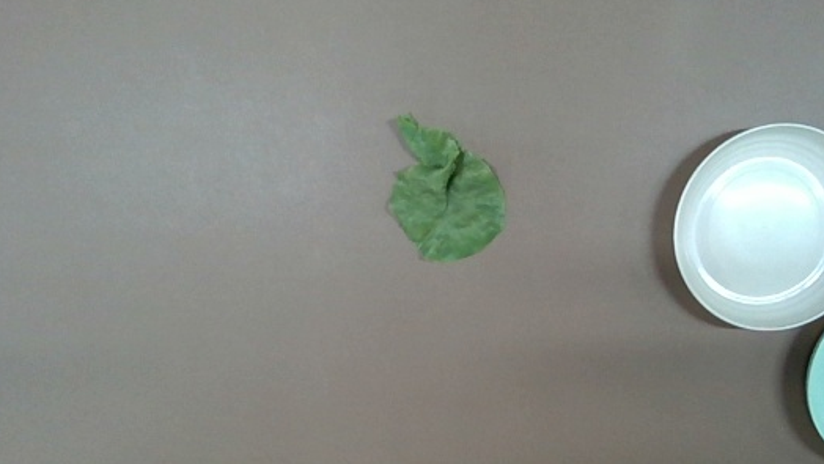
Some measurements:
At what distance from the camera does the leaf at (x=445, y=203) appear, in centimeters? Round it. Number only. 59
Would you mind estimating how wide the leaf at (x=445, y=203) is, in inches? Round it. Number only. 4
